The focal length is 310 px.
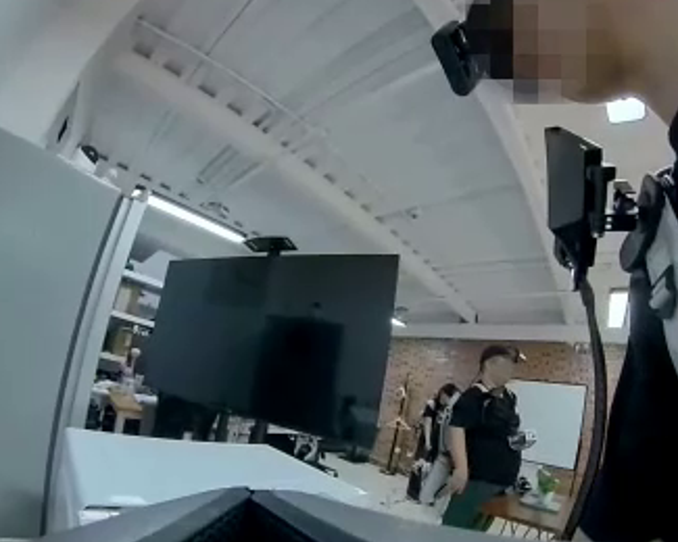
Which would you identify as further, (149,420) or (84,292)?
(149,420)

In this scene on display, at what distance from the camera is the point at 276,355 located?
1.211 meters

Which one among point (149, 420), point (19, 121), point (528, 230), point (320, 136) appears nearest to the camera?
point (19, 121)

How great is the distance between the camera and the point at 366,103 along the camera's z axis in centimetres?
177.0

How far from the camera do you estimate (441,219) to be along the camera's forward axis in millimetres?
3109

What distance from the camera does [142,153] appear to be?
2.698 meters

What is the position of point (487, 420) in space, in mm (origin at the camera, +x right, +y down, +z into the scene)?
(952, 883, 1773)

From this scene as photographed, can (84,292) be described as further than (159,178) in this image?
No

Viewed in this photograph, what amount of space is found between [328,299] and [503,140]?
1486 millimetres

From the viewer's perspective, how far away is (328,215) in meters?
3.397

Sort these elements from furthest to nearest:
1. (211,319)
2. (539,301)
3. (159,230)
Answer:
(539,301) → (159,230) → (211,319)

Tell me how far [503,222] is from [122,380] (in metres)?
3.669

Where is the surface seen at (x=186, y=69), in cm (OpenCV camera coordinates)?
(-96.0, -141.7, 186.6)

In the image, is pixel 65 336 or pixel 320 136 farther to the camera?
pixel 320 136

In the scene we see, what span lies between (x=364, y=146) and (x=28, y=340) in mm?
2405

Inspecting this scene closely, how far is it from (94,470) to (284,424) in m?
0.905

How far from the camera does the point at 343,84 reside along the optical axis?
1913 millimetres

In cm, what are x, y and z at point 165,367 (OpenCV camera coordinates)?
(-86.3, 47.0, 136.6)

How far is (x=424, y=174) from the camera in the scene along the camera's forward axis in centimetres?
258.2

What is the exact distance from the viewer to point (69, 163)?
0.495m

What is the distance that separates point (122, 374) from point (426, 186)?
3135 mm

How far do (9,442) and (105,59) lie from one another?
1.829 metres

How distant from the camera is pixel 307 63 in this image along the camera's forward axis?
1.797 meters
